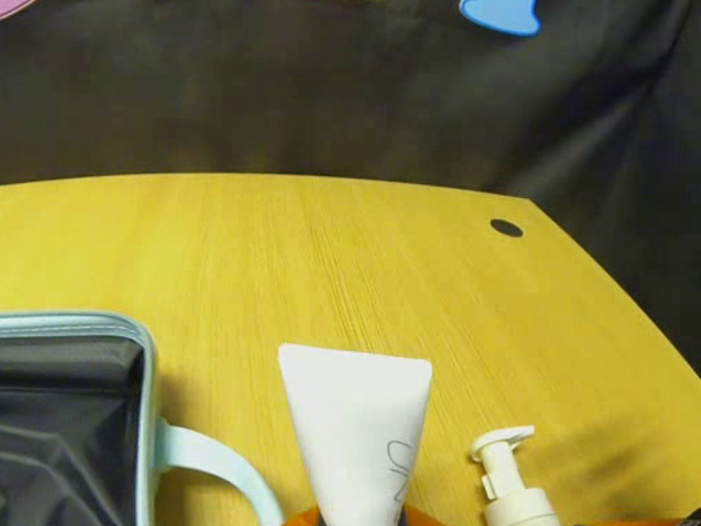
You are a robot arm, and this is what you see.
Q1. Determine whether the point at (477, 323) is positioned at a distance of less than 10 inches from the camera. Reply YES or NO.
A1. NO

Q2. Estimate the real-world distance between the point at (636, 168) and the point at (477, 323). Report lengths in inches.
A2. 21.5 inches

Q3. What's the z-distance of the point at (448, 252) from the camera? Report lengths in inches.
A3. 21.1 inches

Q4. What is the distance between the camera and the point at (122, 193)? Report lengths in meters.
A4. 0.547 meters

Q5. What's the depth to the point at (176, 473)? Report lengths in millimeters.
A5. 233 millimeters

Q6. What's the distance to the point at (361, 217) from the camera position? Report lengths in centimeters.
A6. 57.9 centimeters

